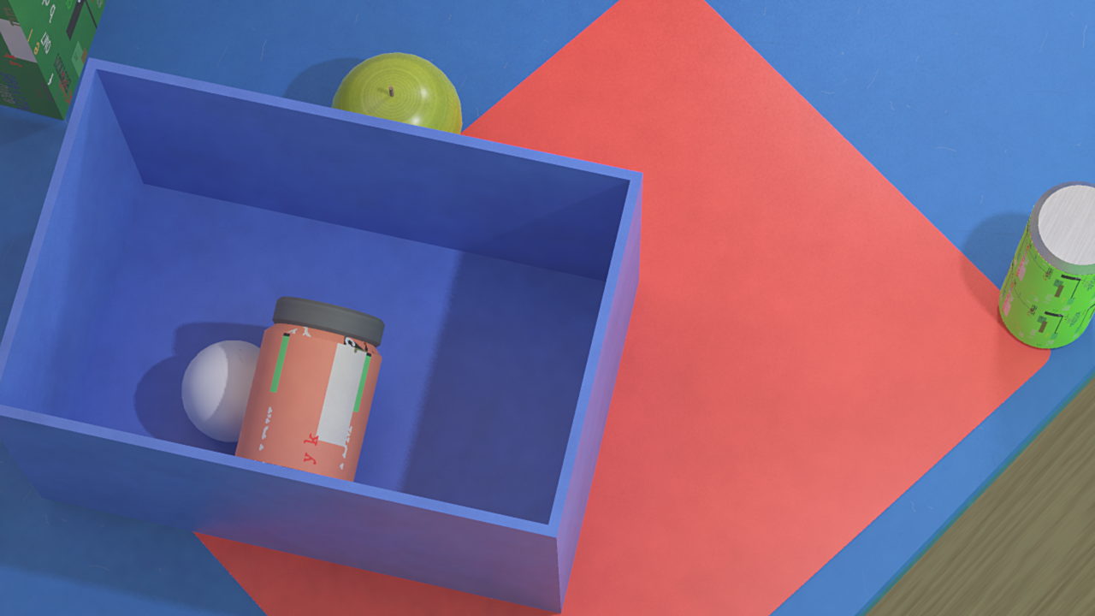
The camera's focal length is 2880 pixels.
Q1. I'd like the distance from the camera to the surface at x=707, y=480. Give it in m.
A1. Approximately 1.62 m.

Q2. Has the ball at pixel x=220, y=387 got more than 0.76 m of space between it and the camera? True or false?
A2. true

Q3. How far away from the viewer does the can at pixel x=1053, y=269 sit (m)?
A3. The can at pixel x=1053, y=269 sits about 1.52 m away.

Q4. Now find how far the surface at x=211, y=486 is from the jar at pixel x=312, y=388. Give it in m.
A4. About 0.08 m apart.

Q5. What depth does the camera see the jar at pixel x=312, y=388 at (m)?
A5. Estimated at 1.54 m.

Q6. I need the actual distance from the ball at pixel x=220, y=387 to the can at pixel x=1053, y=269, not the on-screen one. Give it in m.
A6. ~0.46 m

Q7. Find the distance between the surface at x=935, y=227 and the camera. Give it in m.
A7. I'd say 1.67 m.

